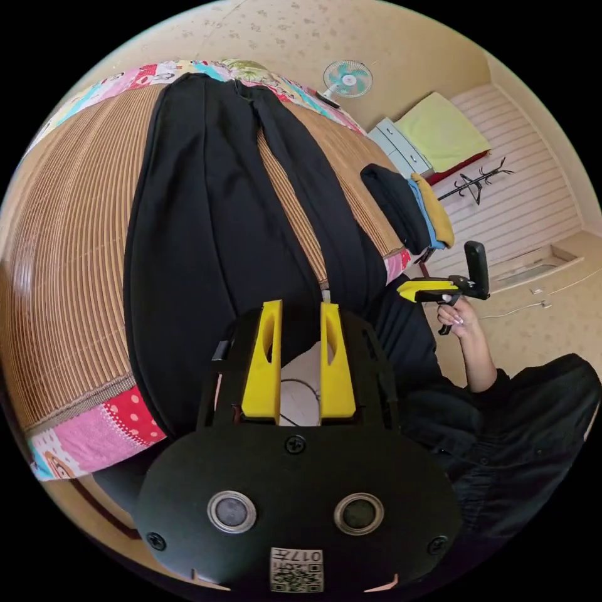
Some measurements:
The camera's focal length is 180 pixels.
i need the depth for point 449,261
I'd say 213.7 cm.
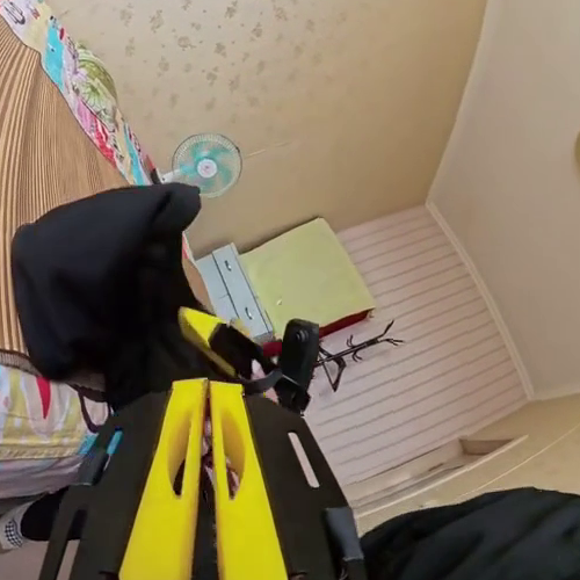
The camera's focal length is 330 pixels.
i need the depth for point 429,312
I'd say 333.9 cm.
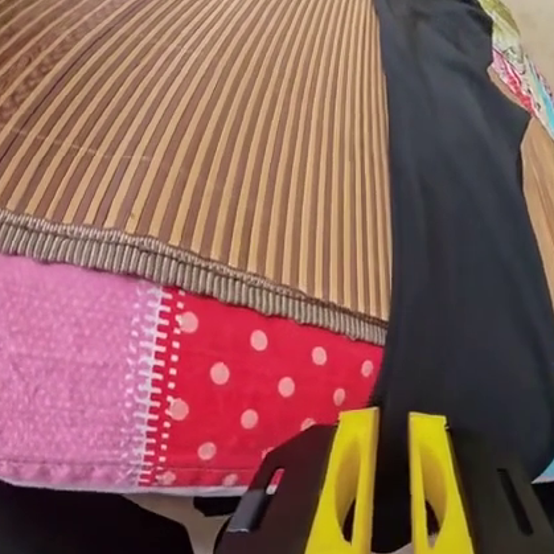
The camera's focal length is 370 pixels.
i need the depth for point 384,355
I'd say 20.2 cm.
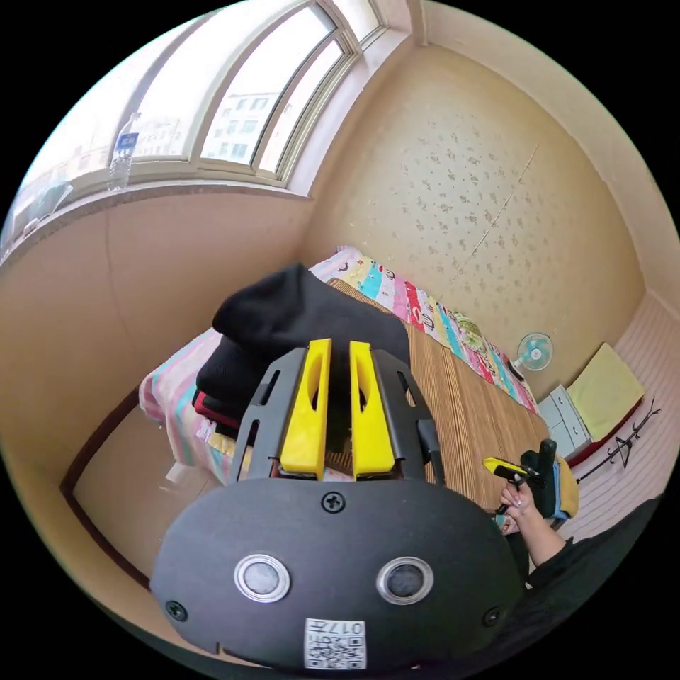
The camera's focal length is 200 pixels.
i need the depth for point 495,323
I'd say 163.5 cm.
